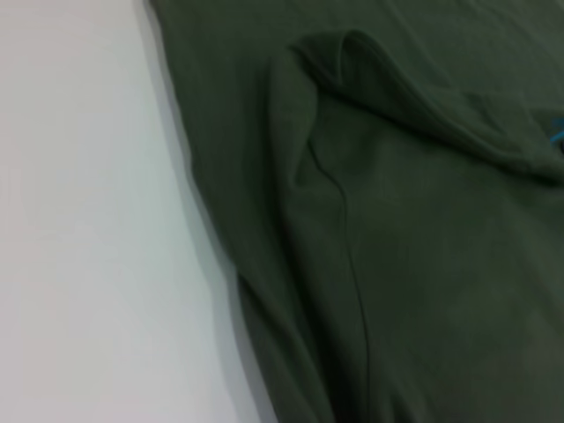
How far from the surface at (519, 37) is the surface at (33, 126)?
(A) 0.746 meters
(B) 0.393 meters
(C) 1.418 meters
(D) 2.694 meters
B
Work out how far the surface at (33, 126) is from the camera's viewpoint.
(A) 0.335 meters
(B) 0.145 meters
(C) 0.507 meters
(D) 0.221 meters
D
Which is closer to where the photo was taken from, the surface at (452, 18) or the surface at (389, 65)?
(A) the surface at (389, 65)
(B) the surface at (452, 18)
A
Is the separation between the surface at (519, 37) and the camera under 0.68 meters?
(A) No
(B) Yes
B
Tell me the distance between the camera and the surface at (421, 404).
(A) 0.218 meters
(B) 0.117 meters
A
